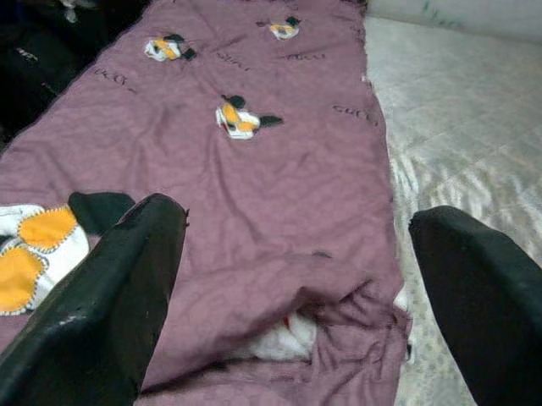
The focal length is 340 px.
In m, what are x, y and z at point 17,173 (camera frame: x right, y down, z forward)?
(-0.367, -0.039, 0.505)

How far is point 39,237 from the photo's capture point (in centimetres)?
42.8

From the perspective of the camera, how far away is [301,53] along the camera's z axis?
0.867 metres

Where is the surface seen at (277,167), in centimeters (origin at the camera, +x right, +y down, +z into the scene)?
(1.2, -5.3, 56.8)

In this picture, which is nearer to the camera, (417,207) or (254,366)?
(254,366)

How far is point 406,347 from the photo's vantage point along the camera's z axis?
348mm

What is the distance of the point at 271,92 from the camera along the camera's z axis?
0.732 m

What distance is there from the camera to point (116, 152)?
555mm

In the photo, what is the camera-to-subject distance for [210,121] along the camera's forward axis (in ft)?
2.085

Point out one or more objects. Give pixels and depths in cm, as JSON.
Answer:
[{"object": "blanket", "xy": [339, 321], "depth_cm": 35.5}]

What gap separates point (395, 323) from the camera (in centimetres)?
35.0

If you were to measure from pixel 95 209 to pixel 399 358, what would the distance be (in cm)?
40.8

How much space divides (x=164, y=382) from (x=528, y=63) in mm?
1332

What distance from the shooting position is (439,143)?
713 mm

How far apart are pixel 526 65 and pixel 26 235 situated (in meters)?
1.349

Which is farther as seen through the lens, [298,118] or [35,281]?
[298,118]

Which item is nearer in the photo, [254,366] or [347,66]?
[254,366]

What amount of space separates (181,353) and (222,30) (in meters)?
0.839
